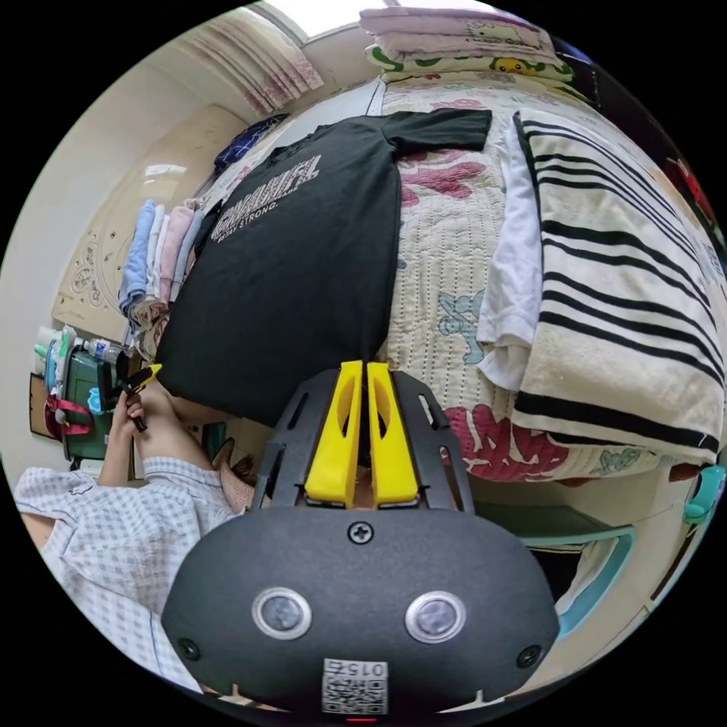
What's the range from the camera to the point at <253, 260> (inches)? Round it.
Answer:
14
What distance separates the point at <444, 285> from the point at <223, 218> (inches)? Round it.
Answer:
30
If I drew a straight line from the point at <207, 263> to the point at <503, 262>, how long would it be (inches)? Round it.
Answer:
27
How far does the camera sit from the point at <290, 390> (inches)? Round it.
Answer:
11
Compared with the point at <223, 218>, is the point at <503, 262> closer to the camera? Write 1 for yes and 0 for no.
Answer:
1
